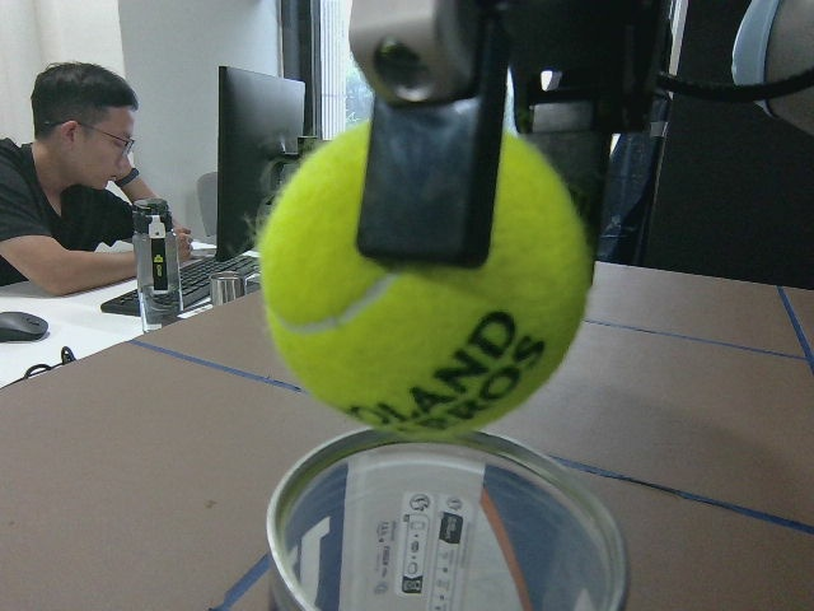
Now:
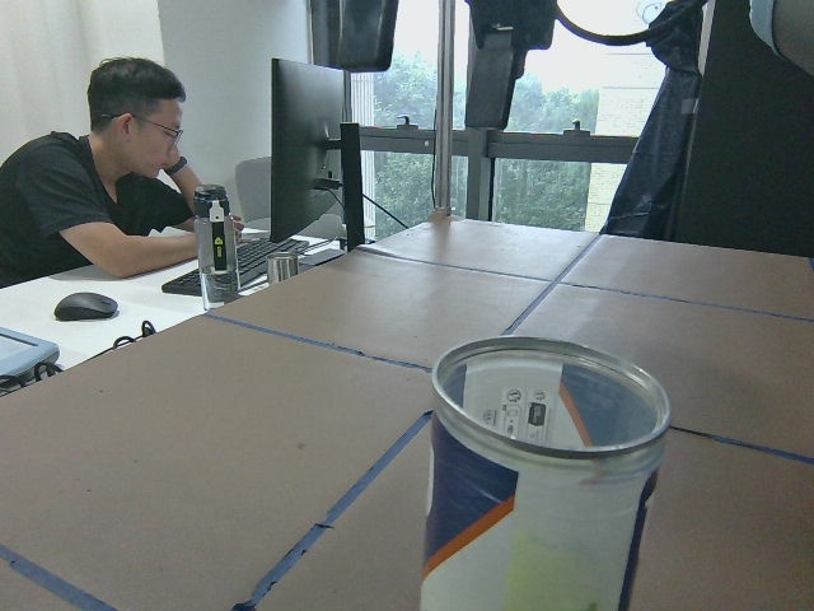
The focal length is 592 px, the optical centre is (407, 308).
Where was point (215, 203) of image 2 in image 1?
[155, 218]
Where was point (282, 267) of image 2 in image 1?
[227, 288]
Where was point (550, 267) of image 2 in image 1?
hidden
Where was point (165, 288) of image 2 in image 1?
[105, 307]
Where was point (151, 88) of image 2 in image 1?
[100, 95]
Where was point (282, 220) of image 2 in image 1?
[231, 238]
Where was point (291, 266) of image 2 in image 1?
[237, 287]
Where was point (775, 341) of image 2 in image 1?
[744, 379]
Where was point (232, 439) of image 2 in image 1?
[131, 496]
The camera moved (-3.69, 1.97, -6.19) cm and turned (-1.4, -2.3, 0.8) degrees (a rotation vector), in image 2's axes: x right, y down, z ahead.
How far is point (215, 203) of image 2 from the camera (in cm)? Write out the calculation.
Same point in image 1: (155, 218)
Lens distortion: small
Without the rotation = (155, 218) rotated by (1.4, 2.3, -0.8) degrees = (180, 208)
Shift in x = 180 - 215 = -35 px
Pixels from centre = 180 - 407 = -227 px
Depth = (focal length · move right - pixels from centre · move ahead) / shift = (592 · (-3.69) - (-227) · (-6.19)) / (-35) = (-2184.48 - 1405.13) / (-35) = -3589.61 / (-35) = 102.6 cm
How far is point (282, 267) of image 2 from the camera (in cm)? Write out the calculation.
Same point in image 1: (227, 288)
Lens distortion: small
Without the rotation = (227, 288) rotated by (1.4, 2.3, -0.8) degrees = (252, 276)
Shift in x = 252 - 282 = -30 px
Pixels from centre = 252 - 407 = -155 px
Depth = (focal length · move right - pixels from centre · move ahead) / shift = (592 · (-3.69) - (-155) · (-6.19)) / (-30) = (-2184.48 - 959.45) / (-30) = -3143.93 / (-30) = 104.8 cm
